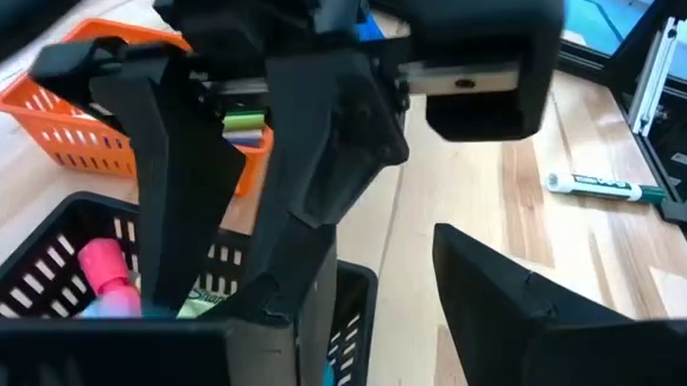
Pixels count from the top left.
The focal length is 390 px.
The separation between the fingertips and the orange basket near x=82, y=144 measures 21.4 cm.
